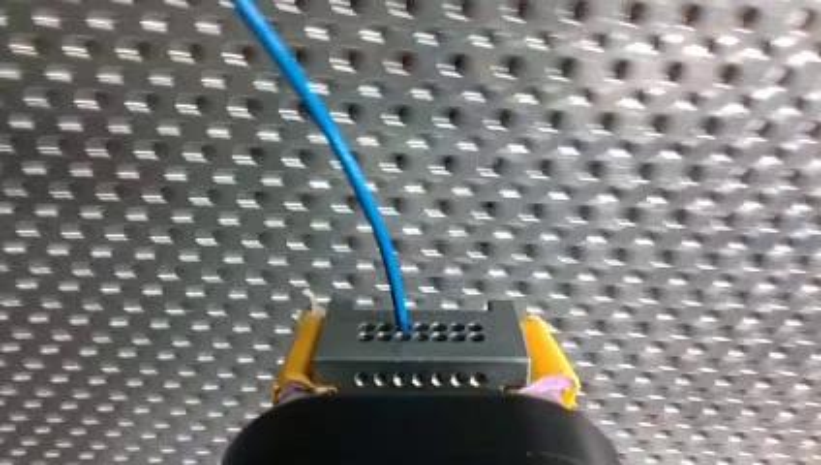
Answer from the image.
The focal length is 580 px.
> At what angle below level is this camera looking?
61°
